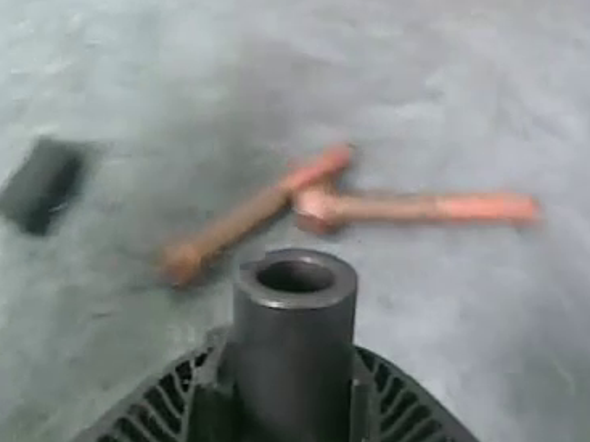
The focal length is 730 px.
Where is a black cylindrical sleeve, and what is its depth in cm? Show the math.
Location: (293, 335)
Edge pixels: (227, 366), (351, 375)
Span in pixels = √((351 - 227)² + (375 - 366)²) = 124 px
Actual span ≈ 2.0 cm
Distance = focal length · actual span / span in pixels = 730 · 2.0 / 124 = 11.8 cm
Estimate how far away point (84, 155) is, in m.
0.273
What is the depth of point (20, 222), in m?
0.252
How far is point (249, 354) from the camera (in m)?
0.115
